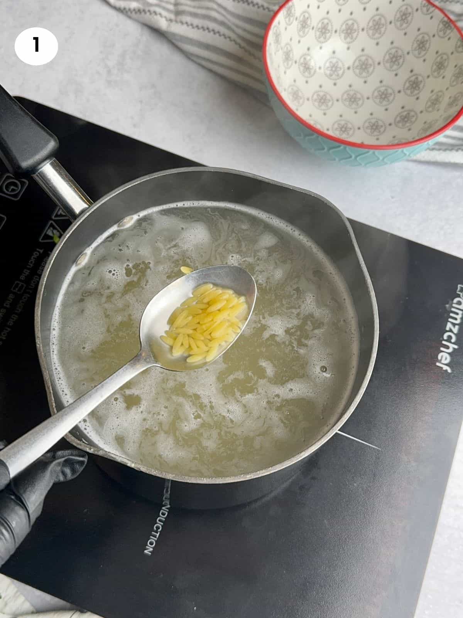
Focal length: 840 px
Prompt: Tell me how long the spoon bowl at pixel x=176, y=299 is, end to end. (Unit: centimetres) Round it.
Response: 7 cm.

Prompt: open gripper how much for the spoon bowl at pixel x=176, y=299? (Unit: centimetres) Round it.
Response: 5 cm.

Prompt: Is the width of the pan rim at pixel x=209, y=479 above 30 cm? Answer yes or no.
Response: No.

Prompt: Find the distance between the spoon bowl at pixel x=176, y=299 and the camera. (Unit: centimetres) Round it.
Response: 44 cm.

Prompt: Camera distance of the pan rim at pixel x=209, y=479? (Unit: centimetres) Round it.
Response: 37 cm.

